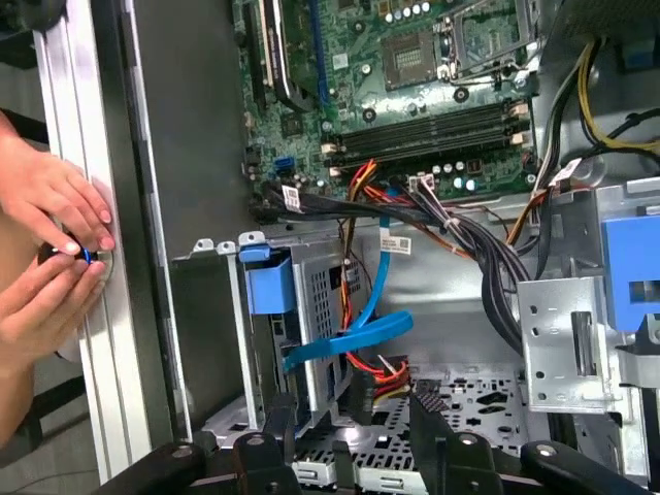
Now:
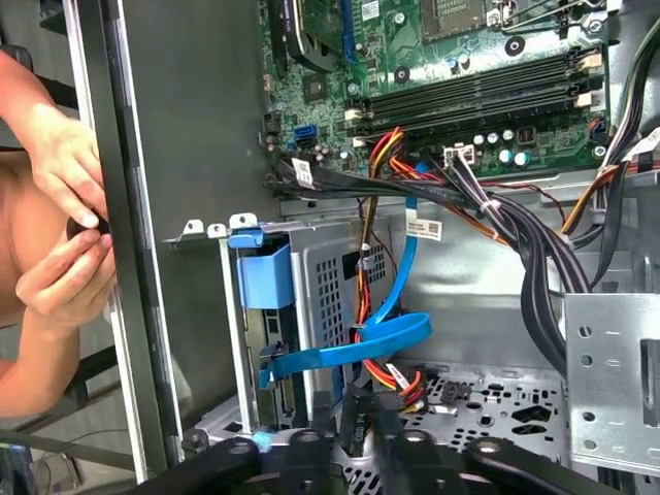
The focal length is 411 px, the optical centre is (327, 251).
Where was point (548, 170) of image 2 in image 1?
[492, 194]
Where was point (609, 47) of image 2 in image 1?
[532, 99]
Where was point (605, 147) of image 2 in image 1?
[535, 176]
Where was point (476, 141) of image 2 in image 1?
[435, 171]
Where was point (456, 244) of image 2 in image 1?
[420, 259]
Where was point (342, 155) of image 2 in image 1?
[319, 183]
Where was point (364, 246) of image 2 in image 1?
[346, 261]
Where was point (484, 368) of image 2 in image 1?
[449, 366]
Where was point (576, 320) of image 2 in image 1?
[526, 301]
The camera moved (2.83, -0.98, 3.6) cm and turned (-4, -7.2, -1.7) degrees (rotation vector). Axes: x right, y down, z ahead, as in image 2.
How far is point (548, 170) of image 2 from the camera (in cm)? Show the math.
Match in image 1: (492, 194)
Lens distortion: small
Without the rotation = (492, 194) rotated by (4, 7.2, 1.7) degrees = (560, 166)
Shift in x = 560 - 548 = 12 px
Pixels from centre = 560 - 327 = 233 px
Depth = (focal length * move right - pixels from centre * move ahead) / shift = (411 * 2.83 - 233 * 3.6) / 12 = (1163.13 - 838.8) / 12 = 324.33 / 12 = 27.0 cm
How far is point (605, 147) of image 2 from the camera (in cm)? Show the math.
Match in image 1: (535, 176)
Lens distortion: small
Without the rotation = (535, 176) rotated by (4, 7.2, 1.7) degrees = (612, 146)
Shift in x = 612 - 605 = 7 px, too small to triangulate
Depth by eye ~ 24.1 cm
